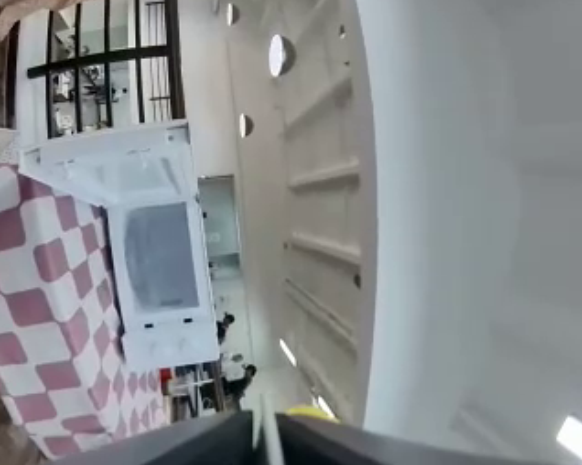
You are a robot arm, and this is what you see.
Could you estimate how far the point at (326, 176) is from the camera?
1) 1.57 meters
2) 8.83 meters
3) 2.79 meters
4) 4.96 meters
4
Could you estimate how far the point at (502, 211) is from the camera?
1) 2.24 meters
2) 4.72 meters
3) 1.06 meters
1
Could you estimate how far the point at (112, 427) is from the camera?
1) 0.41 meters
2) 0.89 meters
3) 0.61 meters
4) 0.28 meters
1
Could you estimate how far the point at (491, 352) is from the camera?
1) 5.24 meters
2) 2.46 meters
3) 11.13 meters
2
